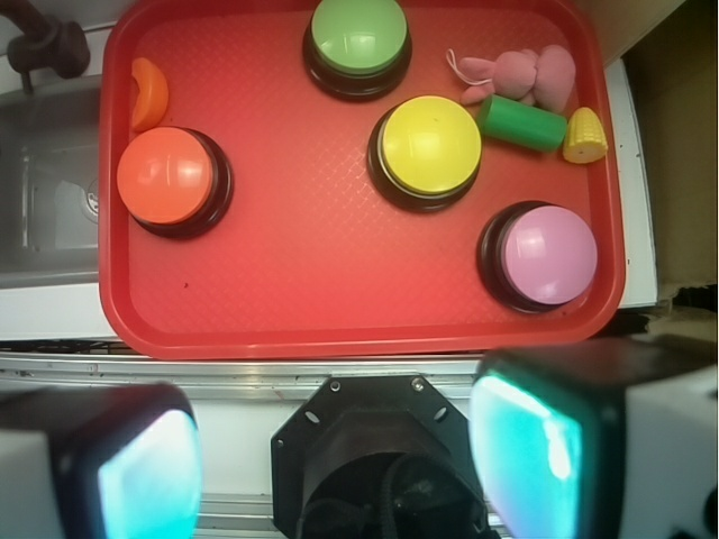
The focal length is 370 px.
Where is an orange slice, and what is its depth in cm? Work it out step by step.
Location: (149, 92)
Edges: (138, 95), (169, 95)
Apparent size = 169 - 138 = 31 px
Real size ≈ 2.4 cm
Depth = focal length * real size / apparent size = 370 * 2.4 / 31 = 28.6 cm
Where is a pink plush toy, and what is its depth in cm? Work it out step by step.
Location: (519, 75)
Edges: (462, 79), (574, 79)
Apparent size = 574 - 462 = 112 px
Real size ≈ 8.5 cm
Depth = focal length * real size / apparent size = 370 * 8.5 / 112 = 28.1 cm
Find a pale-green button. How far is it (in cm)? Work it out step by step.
Location: (357, 37)
Edges: (305, 49), (410, 49)
Apparent size = 410 - 305 = 105 px
Real size ≈ 8.1 cm
Depth = focal length * real size / apparent size = 370 * 8.1 / 105 = 28.5 cm
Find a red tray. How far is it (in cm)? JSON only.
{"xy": [305, 292], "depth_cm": 29.2}
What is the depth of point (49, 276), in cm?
29.7
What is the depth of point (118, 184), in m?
0.26
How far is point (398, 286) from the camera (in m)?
0.29
